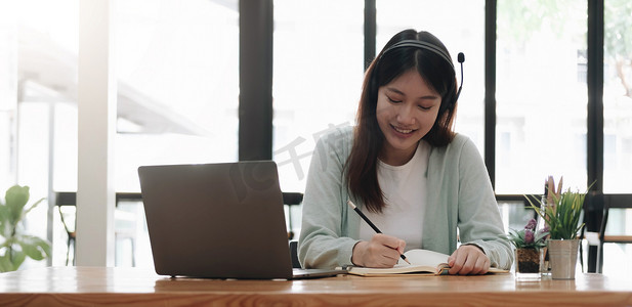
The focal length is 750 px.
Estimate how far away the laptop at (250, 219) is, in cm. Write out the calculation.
Opposite edges: (138, 168), (343, 272)
Real span ≈ 41.4 cm
Span in pixels = √((343 − 138)² + (272 − 168)²) = 230 px
Distance from the camera = focal length × real span ÷ span in pixels = 750 × 41.4 ÷ 230 = 135.0 cm
